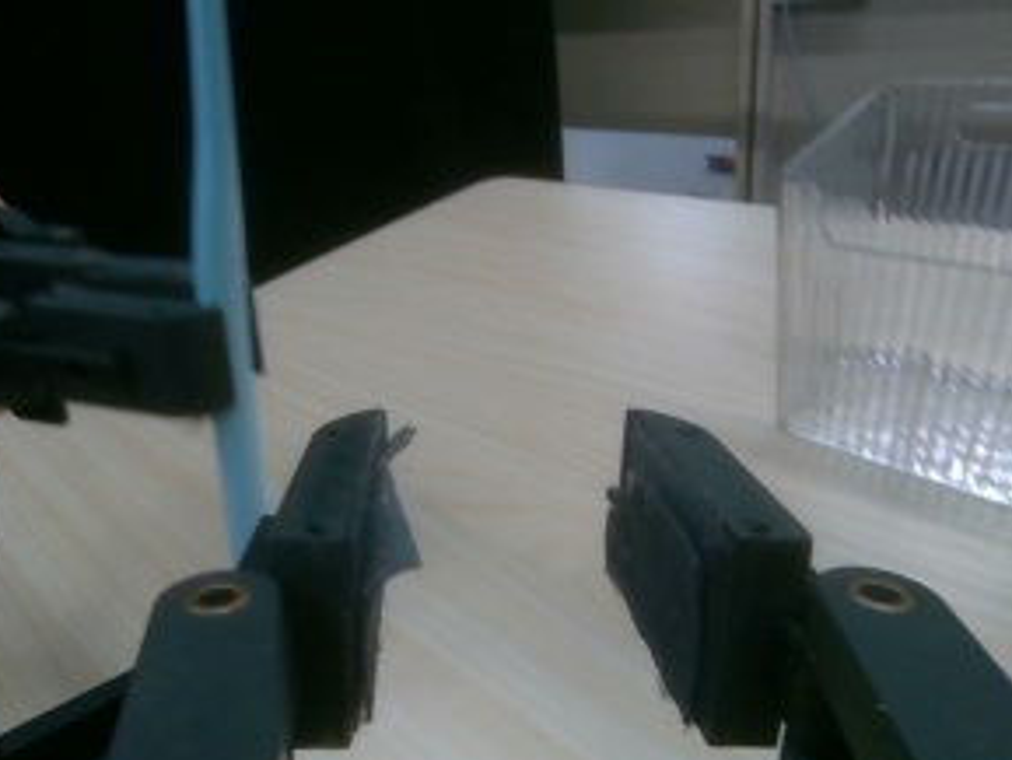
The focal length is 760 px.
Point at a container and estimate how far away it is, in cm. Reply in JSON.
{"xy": [982, 201], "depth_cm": 29.3}
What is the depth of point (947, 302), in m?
0.238
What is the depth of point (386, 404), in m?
0.390
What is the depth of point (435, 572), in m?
0.285
